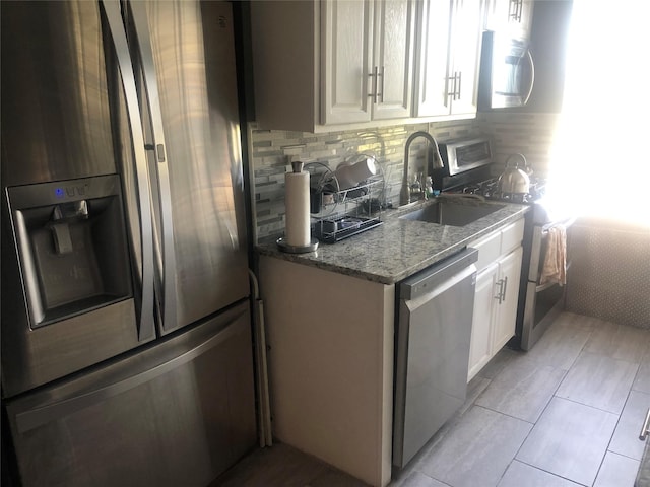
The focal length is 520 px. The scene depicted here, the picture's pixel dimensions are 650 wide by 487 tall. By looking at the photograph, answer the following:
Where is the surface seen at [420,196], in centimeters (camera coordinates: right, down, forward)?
(57, -28, 312)

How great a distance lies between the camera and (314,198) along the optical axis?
7.63ft

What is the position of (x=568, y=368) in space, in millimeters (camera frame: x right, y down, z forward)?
(1394, 719, 2982)

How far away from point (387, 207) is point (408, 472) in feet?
4.44

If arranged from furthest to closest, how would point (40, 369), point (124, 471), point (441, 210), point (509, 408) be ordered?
point (441, 210)
point (509, 408)
point (124, 471)
point (40, 369)

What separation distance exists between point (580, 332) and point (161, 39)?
10.2ft

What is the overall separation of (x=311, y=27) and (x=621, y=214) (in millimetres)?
2655

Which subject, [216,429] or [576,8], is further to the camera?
[576,8]

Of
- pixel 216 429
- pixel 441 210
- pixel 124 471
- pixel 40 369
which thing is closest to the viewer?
pixel 40 369

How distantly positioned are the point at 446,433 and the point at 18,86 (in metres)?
2.15

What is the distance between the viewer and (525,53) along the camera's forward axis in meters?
3.33

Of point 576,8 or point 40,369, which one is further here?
point 576,8

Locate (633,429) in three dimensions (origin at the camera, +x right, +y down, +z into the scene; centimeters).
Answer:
(144, 87, 243)

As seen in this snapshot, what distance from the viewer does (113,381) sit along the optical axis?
161 centimetres

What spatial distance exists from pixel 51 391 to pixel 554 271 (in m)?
2.64

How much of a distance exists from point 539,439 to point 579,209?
5.87ft

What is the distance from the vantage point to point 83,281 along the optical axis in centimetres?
153

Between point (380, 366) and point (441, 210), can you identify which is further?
point (441, 210)

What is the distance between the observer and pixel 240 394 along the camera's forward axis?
2148 millimetres

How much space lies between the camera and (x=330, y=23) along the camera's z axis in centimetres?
184

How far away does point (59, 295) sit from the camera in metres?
1.47

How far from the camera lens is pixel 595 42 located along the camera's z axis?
11.0 feet

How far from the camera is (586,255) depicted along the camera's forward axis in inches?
143
